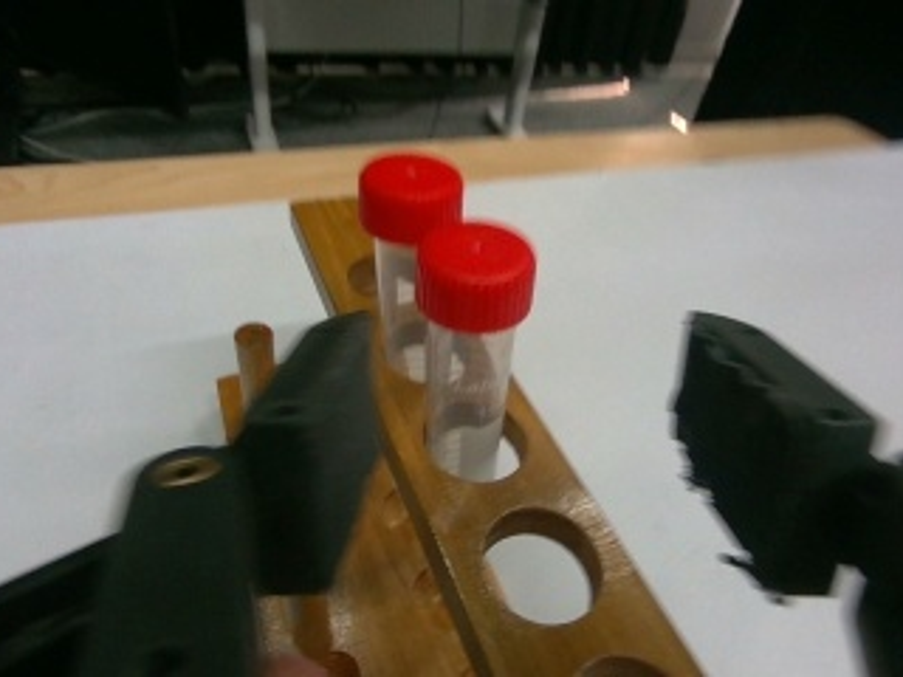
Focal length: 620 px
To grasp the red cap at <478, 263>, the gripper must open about 20 millimeters.
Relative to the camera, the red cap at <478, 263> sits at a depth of 103 millimeters.
